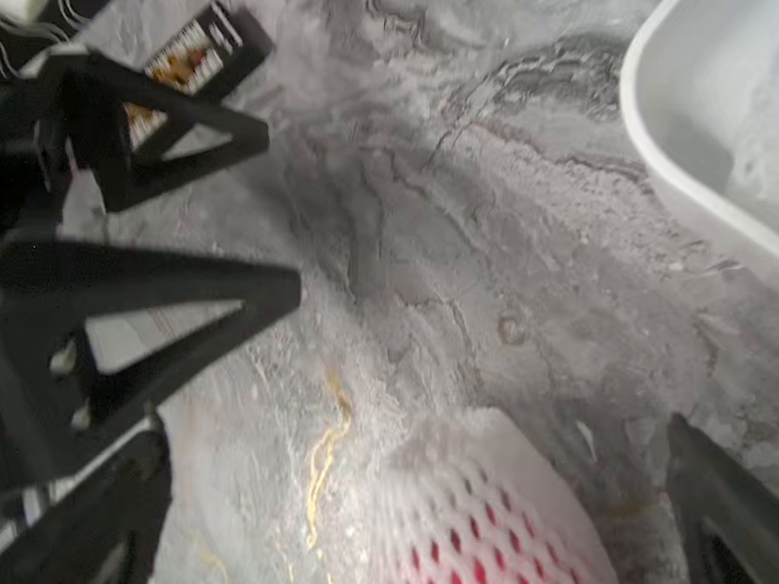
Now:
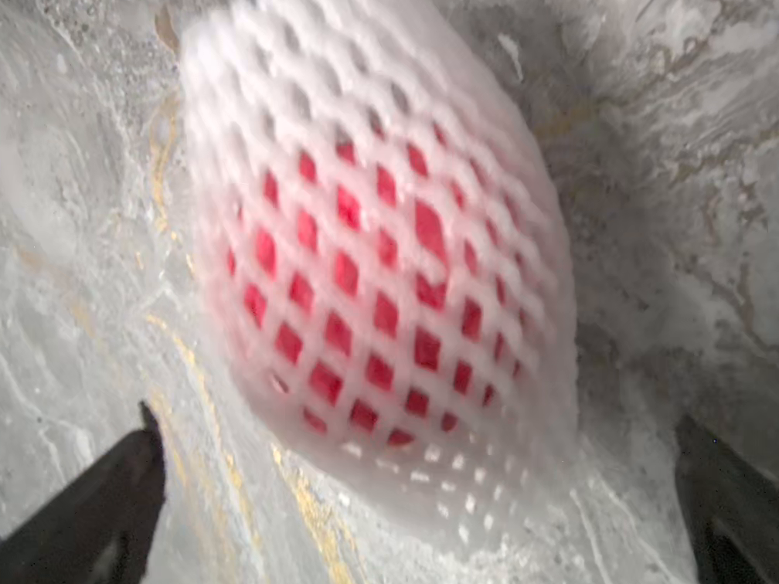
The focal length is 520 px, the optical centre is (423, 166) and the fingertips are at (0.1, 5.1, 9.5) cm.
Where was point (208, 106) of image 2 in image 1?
[397, 526]
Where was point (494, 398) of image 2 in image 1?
out of view
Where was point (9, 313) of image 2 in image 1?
out of view
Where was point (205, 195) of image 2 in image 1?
[387, 582]
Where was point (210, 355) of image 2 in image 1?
out of view
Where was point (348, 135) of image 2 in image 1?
[482, 567]
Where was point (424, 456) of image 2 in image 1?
out of view
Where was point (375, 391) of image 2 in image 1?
out of view
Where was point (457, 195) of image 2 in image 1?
out of view
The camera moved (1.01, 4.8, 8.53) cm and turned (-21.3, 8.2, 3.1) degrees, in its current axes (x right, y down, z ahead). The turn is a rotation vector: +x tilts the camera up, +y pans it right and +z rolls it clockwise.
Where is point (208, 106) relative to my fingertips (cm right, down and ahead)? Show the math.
Same point in image 1: (397, 526)
Lens distortion: small, but non-square pixels can throw off triangulation
Depth by eye: about 10.6 cm
Right of the camera = (x - centre x) * depth / focal length = (208 - 423) * 10.6 / 520 = -4.4 cm
Down from the camera = (y - centre y) * depth / focal length = (106 - 166) * 10.6 / 520 = -1.2 cm
From the fingertips = (right, down, depth) - fingertips = (-4.4, -1.2, 10.6) - (0.1, 5.1, 9.5) = (-4.5, -6.3, 1.1) cm
Between the fingers? no
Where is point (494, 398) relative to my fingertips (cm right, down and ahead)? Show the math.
Same point in image 1: out of view, so can't triangulate
Depth by eye: about 10.1 cm
Right of the camera: about 1.4 cm
Down from the camera: about 4.2 cm
From the fingertips = (right, down, depth) - fingertips = (1.4, 4.2, 10.1) - (0.1, 5.1, 9.5) = (1.3, -0.9, 0.6) cm
Between the fingers? maybe
